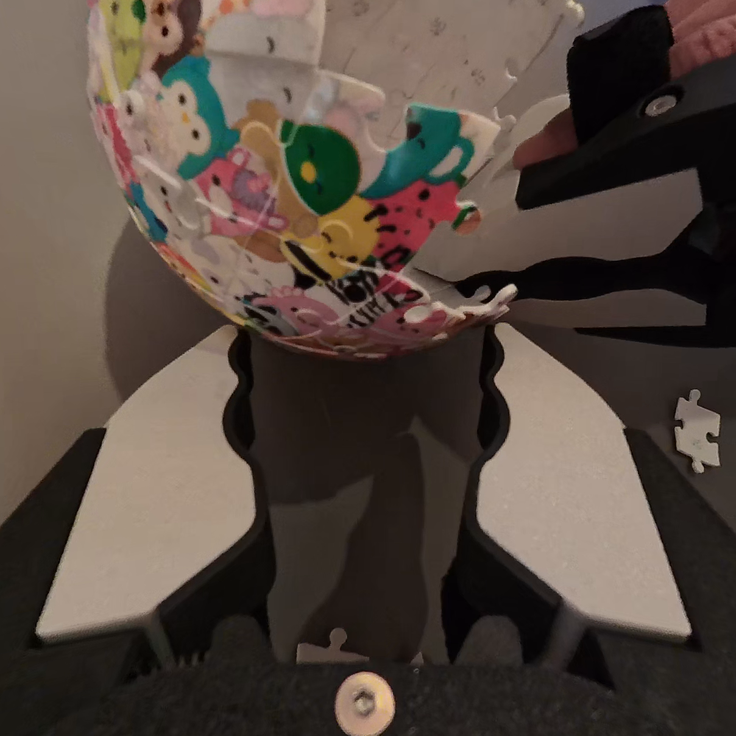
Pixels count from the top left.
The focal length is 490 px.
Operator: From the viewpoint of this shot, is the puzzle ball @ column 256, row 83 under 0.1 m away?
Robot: Yes.
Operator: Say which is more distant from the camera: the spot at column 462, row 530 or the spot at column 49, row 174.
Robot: The spot at column 49, row 174.
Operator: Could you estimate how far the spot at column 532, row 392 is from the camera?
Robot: 0.099 m.
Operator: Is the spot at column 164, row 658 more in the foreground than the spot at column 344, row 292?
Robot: Yes.
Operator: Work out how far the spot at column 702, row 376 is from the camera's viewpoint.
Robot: 0.251 m.
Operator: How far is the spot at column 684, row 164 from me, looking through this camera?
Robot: 0.105 m.
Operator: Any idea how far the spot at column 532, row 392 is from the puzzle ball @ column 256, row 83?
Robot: 0.073 m.
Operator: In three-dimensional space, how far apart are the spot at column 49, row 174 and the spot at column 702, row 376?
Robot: 0.299 m.
